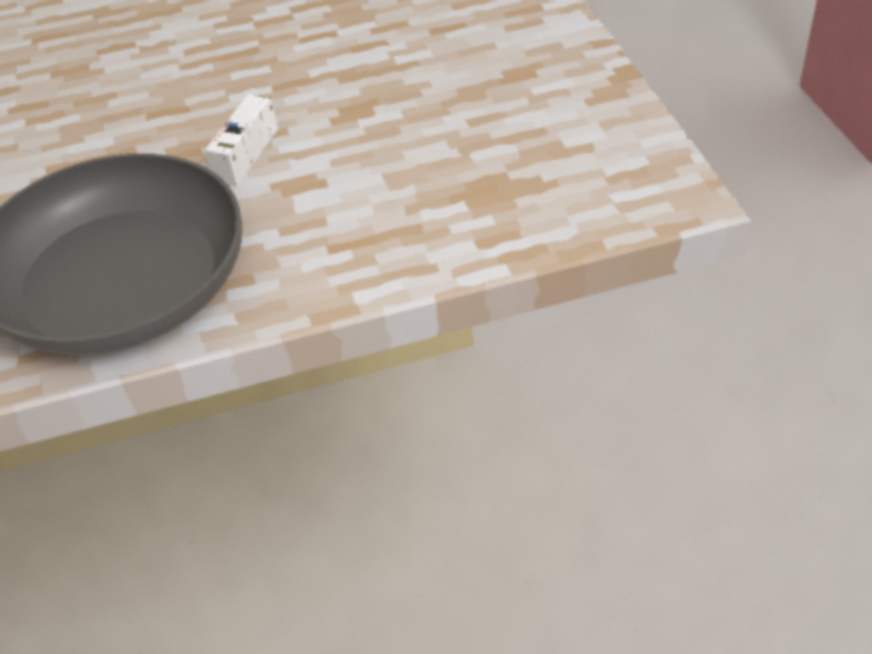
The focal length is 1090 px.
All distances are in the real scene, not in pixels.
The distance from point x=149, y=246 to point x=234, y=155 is 3.0 in.
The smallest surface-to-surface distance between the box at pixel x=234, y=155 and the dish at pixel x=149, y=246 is 0.7 in.
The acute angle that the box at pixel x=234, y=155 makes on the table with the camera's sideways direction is 71 degrees.
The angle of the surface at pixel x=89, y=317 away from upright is 90 degrees.
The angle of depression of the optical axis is 47 degrees.
